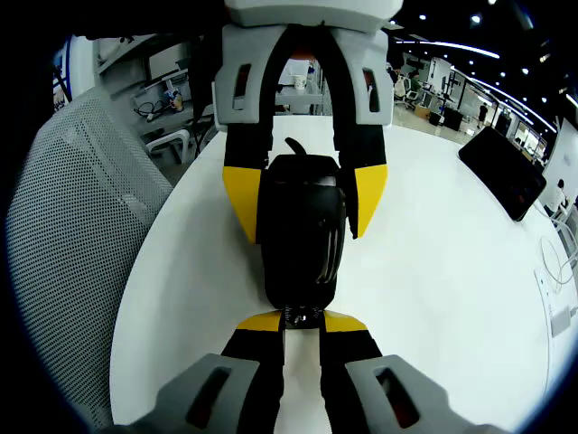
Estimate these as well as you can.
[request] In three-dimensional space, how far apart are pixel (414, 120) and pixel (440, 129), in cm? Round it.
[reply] The distance is about 66 cm.
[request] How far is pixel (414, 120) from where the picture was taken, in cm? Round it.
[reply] The depth is 283 cm.
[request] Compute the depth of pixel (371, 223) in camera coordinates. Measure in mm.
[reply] About 180 mm from the camera.
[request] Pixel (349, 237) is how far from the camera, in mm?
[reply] Depth: 169 mm.
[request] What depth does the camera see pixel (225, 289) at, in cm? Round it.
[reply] About 13 cm from the camera.
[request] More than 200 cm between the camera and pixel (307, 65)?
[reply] no
